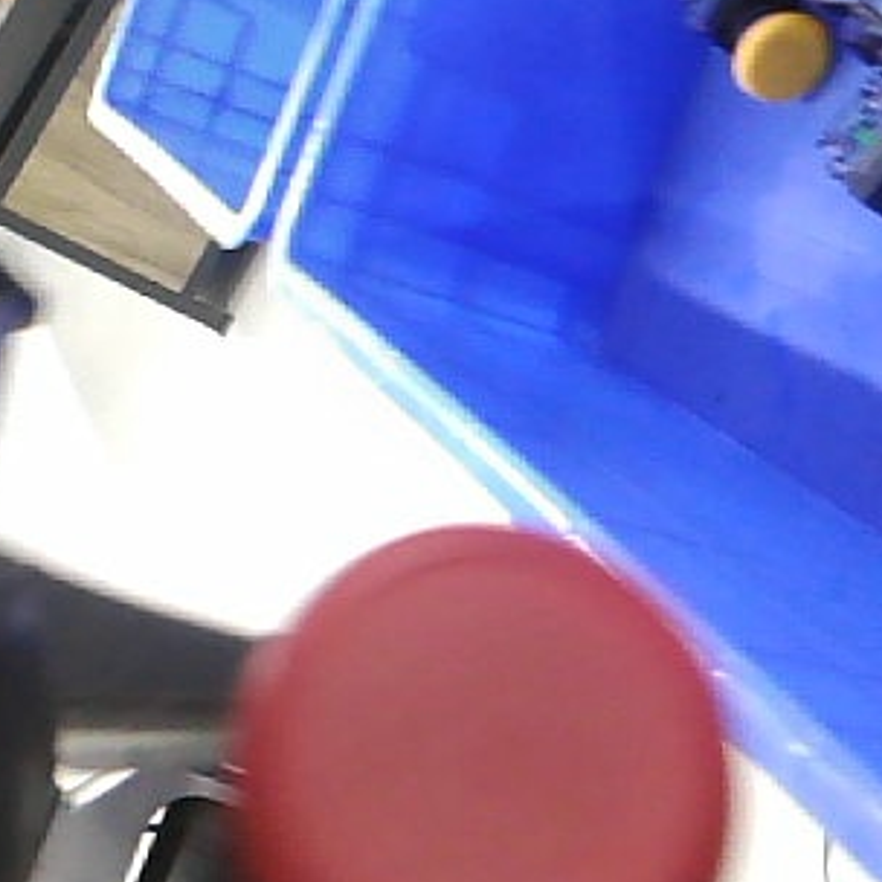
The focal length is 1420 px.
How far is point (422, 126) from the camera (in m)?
0.599
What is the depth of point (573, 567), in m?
0.101
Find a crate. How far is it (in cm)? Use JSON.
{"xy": [602, 265], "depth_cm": 65.4}
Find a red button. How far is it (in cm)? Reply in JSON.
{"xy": [480, 735], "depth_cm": 9.5}
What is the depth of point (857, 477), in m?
0.499
